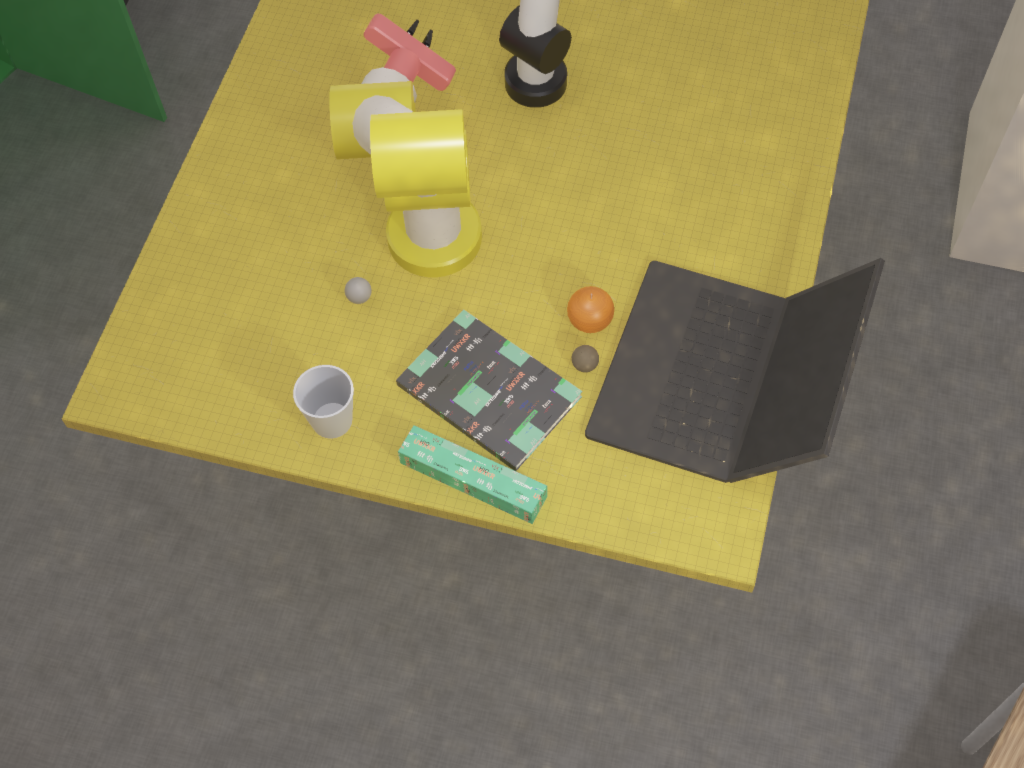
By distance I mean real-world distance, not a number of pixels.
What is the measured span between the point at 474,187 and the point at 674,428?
518 mm

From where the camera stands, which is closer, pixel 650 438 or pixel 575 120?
pixel 650 438

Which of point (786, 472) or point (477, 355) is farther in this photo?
point (786, 472)

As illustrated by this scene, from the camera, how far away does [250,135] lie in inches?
87.32

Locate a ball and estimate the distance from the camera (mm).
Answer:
[585,358], 1963 mm

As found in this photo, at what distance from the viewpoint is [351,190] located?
85.07 inches

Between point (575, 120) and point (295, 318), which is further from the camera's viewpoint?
point (575, 120)

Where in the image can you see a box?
(473,474)

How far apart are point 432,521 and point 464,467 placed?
0.830 meters

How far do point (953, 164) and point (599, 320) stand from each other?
1448 millimetres

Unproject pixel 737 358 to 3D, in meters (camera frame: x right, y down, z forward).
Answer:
(0.324, -0.037, 1.985)

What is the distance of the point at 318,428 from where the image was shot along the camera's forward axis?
1.919m

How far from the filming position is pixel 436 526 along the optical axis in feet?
8.821

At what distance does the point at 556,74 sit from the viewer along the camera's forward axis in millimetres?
2219

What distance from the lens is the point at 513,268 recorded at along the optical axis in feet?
6.837

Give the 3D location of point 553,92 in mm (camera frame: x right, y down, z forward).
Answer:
(66, -466, 2207)

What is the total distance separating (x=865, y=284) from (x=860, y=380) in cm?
98.8

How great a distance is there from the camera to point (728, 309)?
2.025 metres

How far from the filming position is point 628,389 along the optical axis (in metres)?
1.966
